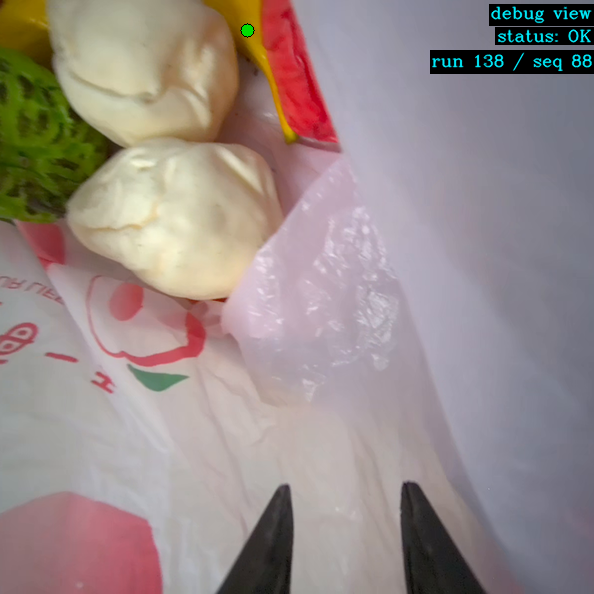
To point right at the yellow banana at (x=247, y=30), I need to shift 0.043 m to the left and 0.127 m up.
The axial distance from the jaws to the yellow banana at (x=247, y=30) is 0.137 m.
